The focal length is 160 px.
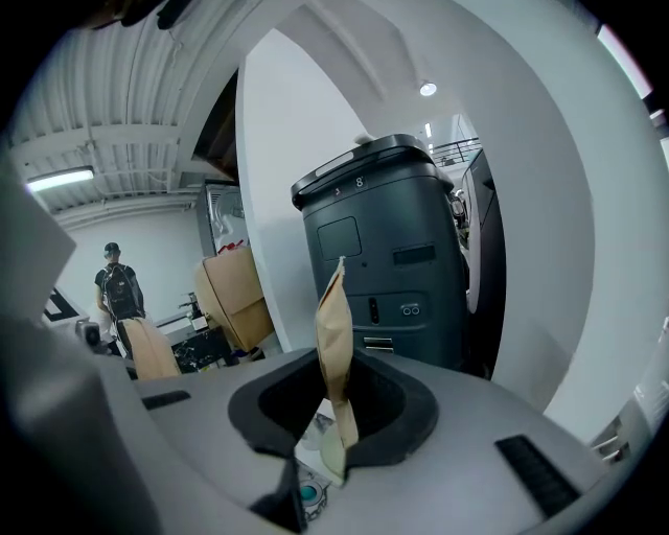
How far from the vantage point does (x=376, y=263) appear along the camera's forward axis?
17.93 inches

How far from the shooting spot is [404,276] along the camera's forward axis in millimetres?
425

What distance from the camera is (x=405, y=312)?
44.1 centimetres

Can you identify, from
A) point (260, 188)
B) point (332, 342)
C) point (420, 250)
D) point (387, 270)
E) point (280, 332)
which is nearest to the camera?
point (332, 342)

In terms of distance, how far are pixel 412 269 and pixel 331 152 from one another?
1.284m

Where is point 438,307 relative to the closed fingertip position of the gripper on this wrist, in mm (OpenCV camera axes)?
(298, 61, 292)

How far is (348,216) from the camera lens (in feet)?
1.548

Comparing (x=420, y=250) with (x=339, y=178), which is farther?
(x=339, y=178)

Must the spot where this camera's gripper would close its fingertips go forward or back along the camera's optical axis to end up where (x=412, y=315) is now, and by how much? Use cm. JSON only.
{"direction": "forward", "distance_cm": 32.5}

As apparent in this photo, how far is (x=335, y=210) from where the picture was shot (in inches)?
19.42

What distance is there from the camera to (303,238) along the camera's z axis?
816mm

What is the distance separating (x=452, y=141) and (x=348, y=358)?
6447 millimetres

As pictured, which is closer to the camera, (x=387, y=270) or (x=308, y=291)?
(x=387, y=270)

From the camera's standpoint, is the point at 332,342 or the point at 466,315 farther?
the point at 466,315

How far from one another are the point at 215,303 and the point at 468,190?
4.275 feet

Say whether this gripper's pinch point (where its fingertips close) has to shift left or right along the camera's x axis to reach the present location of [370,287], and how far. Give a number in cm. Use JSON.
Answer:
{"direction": "right", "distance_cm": 11.3}

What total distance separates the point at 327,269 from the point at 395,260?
23.8 cm

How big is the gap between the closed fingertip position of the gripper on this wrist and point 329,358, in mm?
21

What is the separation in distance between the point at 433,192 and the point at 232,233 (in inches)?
60.34

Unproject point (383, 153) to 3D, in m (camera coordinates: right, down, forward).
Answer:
(0.129, -0.318, 0.371)

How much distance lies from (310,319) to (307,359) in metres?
0.754

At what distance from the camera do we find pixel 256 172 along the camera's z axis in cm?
62.0

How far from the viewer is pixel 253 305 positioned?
2.238 ft

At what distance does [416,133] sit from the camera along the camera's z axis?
3.736 m

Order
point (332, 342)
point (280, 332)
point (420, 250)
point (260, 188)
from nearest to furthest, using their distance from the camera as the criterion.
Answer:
point (332, 342) < point (420, 250) < point (260, 188) < point (280, 332)

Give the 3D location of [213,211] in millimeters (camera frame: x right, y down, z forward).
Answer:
(-1102, -506, 1165)

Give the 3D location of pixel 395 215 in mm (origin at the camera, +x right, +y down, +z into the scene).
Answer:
(162, -143, 406)
